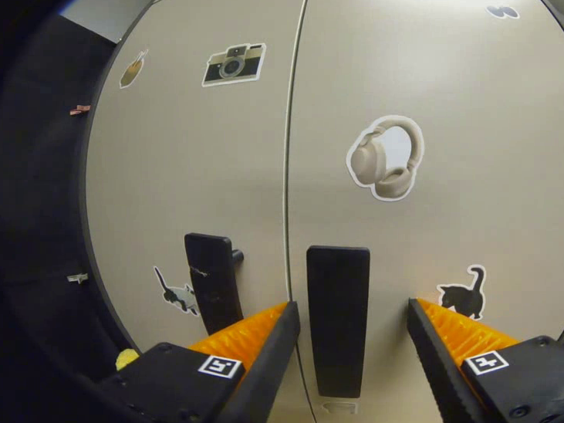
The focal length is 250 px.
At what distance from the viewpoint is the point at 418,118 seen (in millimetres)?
118

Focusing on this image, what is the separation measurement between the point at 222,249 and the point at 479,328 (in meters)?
0.139

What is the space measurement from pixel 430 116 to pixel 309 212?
0.327ft

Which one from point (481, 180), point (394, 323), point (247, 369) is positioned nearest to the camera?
point (247, 369)

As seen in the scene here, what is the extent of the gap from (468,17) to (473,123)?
0.361 ft

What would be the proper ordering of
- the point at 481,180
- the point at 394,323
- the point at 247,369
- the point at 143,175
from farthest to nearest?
1. the point at 143,175
2. the point at 394,323
3. the point at 481,180
4. the point at 247,369

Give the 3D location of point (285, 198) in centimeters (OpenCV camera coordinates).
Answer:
(0.2, -0.9, 15.2)

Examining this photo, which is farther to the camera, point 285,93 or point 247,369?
point 285,93

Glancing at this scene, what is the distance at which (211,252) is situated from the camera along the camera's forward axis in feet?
0.437

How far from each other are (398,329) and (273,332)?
3.48 inches

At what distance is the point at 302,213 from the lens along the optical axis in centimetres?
14.9

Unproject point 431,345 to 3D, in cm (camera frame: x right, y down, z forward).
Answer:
(6.2, 7.3, 8.3)

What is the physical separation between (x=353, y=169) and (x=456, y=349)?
0.393 ft

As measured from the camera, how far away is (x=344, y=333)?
119 mm

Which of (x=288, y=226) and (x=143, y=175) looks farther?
(x=143, y=175)

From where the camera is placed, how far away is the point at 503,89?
0.093 m

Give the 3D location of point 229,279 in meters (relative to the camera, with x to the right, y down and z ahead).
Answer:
(-0.031, 0.043, 0.135)

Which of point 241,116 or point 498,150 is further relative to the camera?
point 241,116

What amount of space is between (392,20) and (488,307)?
247 mm

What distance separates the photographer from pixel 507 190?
0.104m

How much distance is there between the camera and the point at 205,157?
6.58 inches

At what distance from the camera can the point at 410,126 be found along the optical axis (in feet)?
0.396

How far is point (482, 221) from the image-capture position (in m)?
0.113
